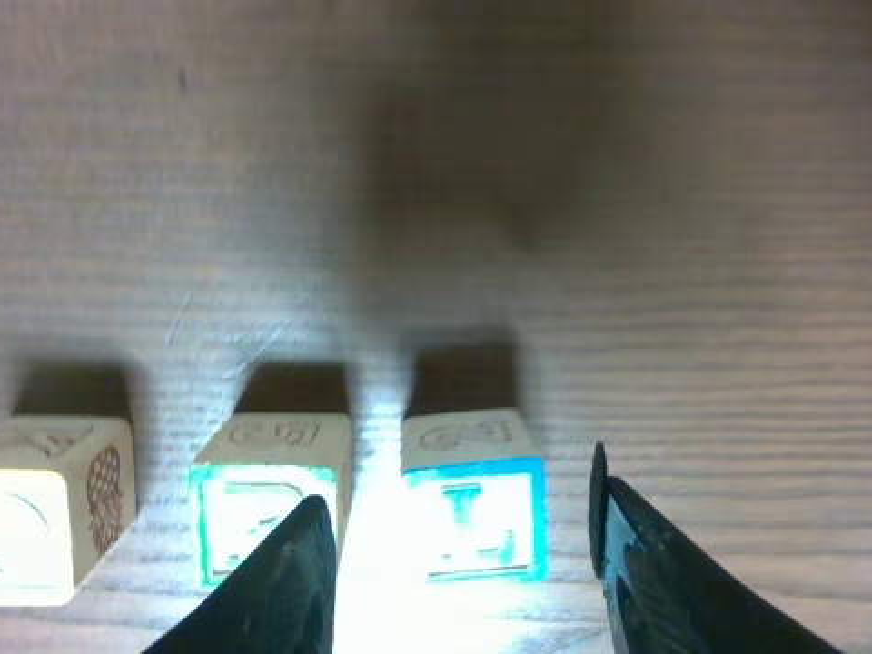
Turned a quarter turn clockwise, would the blue-edged cube near 275,460 sit above the block near 24,496 in the picture?
Options: no | yes
no
If the block near 24,496 slid steadily leftward across the picture while the blue-edged cube near 275,460 stayed put, would their side-to-side gap shrink at first?
Options: no | yes
no
